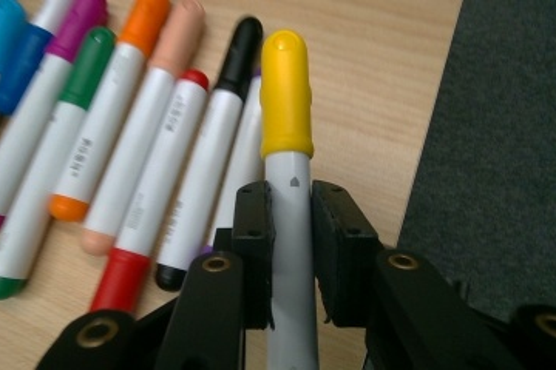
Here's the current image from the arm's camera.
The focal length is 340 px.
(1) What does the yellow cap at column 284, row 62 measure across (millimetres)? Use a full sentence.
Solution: Side to side, the width of the yellow cap at column 284, row 62 is about 16 millimeters.
